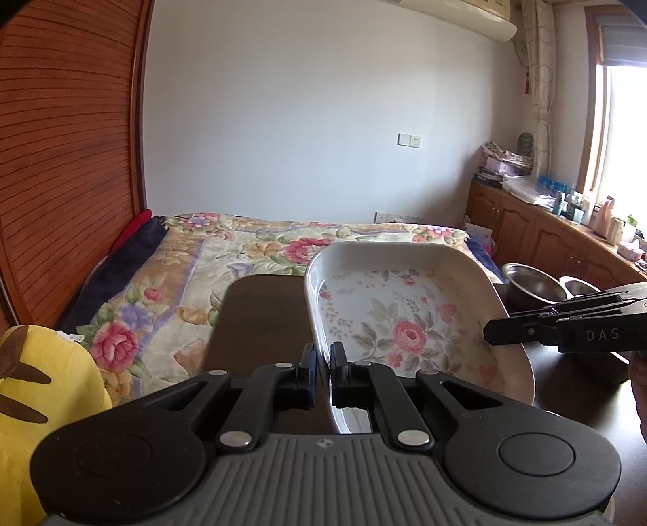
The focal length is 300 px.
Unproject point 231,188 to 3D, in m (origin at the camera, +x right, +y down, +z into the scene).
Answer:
(-0.675, -0.644, 1.953)

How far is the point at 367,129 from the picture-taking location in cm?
187.0

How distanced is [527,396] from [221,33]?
7.445 ft

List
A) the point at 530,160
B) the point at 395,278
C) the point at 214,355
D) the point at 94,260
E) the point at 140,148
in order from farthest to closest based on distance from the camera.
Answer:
1. the point at 530,160
2. the point at 140,148
3. the point at 94,260
4. the point at 214,355
5. the point at 395,278

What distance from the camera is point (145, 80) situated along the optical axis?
1444 mm

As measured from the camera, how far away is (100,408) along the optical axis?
367 millimetres

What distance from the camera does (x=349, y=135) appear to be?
1.88 metres

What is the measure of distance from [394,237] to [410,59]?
4.601 feet

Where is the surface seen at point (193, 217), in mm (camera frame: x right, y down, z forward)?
(-594, -284, 1213)

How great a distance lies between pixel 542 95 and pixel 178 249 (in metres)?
2.42

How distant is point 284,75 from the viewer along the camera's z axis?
5.302 ft

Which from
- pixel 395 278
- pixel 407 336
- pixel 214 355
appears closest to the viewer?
pixel 407 336

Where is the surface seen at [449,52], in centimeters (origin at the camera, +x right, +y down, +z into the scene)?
(88.6, -167.4, 159.9)

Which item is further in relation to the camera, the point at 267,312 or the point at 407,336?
the point at 267,312

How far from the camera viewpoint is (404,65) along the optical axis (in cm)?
164.9

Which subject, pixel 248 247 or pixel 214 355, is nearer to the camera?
pixel 214 355

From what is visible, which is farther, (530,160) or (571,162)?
(530,160)

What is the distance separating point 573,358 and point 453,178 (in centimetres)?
210.6

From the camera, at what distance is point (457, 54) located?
160.2 centimetres

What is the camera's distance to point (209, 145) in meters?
1.78

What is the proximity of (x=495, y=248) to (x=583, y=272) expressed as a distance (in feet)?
2.60

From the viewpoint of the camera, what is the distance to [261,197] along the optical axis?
2015mm

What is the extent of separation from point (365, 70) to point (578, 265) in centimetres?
177.0
